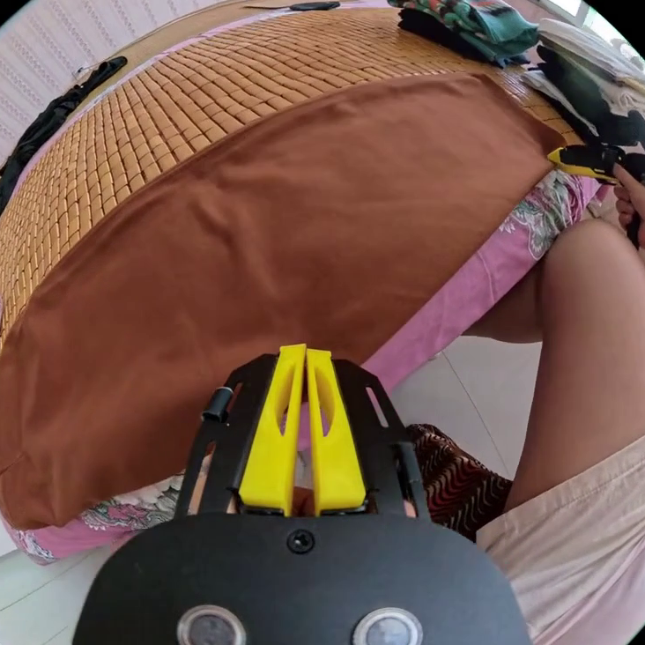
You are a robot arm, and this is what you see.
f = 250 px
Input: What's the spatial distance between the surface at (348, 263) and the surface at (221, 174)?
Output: 7.3 inches
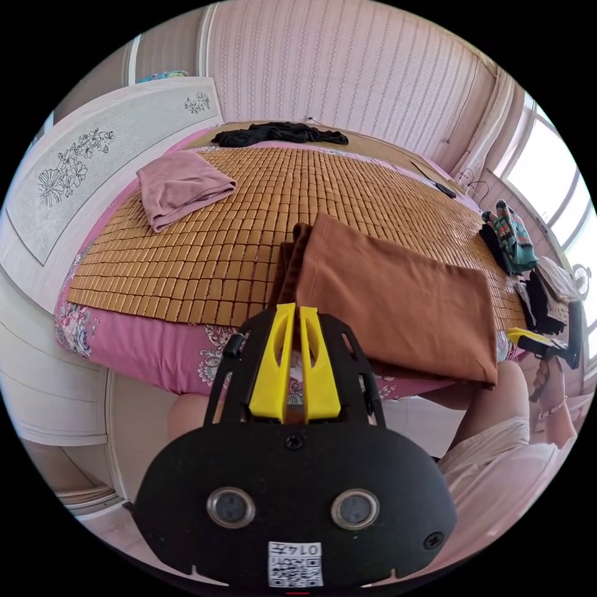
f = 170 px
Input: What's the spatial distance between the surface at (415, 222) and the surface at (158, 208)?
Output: 33.1 inches
